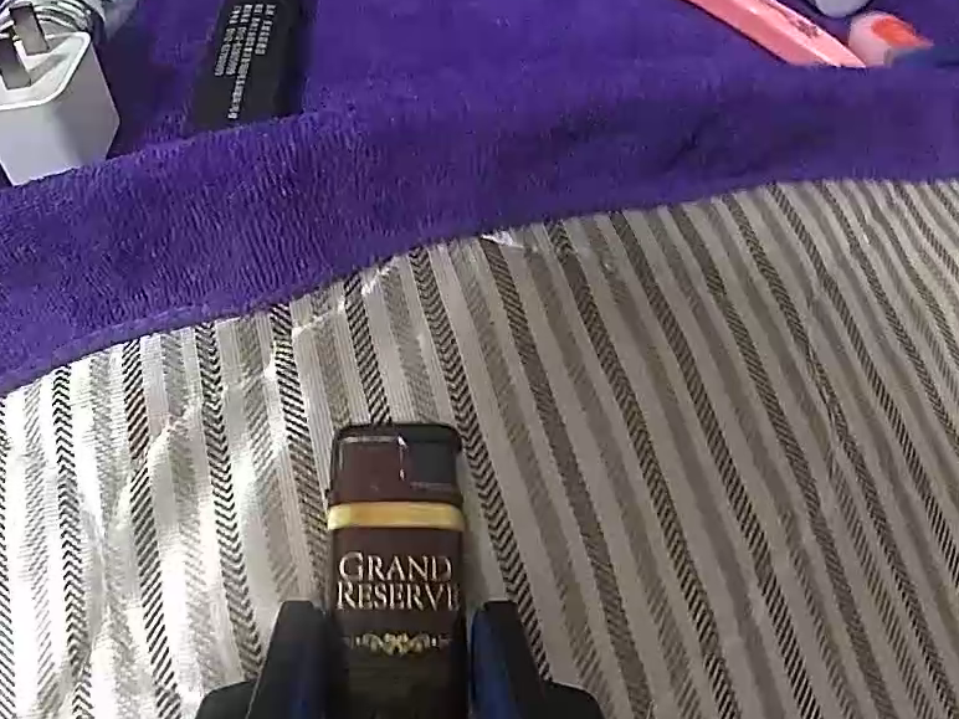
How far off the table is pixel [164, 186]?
3.4 cm.
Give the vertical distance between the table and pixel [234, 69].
1.7 cm.
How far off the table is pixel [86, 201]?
3.6 cm.
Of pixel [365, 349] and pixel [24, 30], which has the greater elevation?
Pixel [24, 30].
